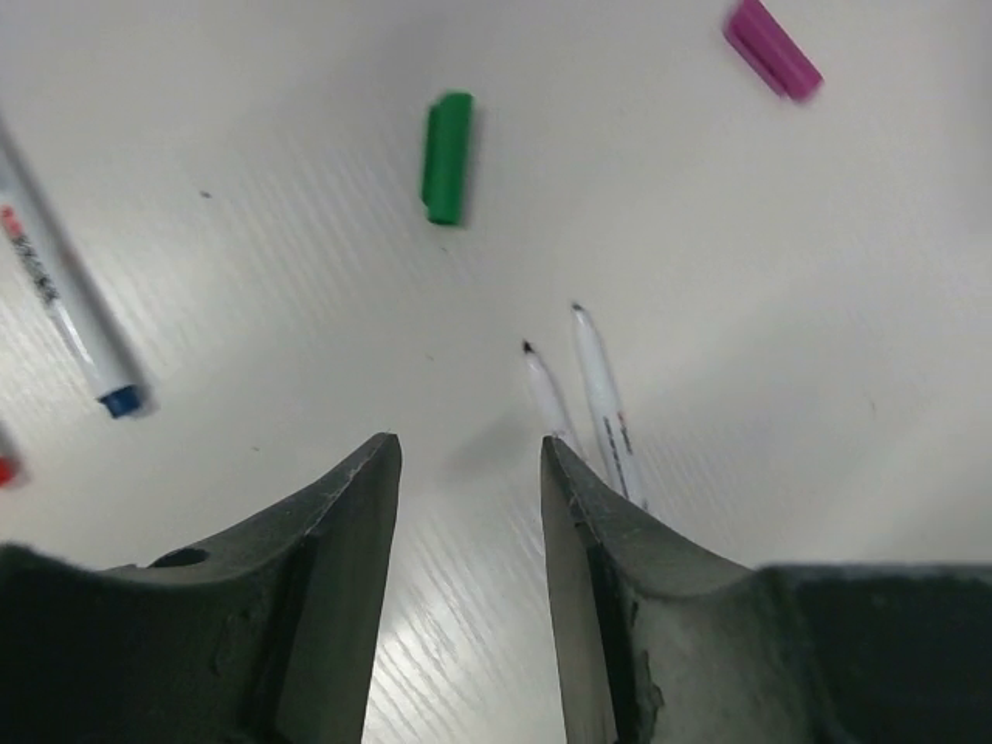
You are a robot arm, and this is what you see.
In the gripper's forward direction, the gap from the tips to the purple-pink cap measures 5.8 in.
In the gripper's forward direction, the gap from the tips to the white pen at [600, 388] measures 2.0 in.
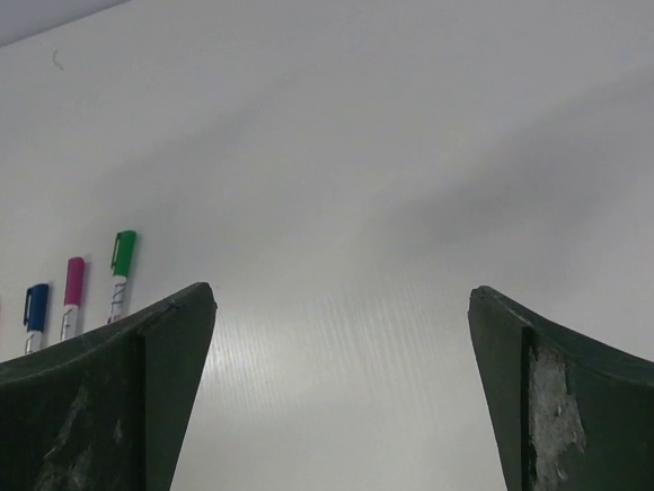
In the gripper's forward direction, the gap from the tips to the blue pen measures 4.6 in.
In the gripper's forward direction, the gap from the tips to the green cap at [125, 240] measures 6.1 in.
